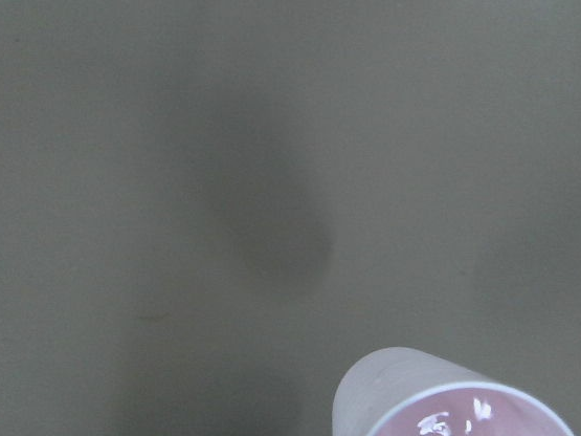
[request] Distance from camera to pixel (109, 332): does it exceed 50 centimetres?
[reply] No
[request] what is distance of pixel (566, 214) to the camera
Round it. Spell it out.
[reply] Thirty-one centimetres
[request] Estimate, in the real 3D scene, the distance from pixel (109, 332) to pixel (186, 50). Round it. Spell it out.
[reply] Eighteen centimetres
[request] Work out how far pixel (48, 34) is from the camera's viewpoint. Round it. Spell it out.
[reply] Thirty centimetres
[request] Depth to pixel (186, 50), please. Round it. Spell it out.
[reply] Thirty centimetres
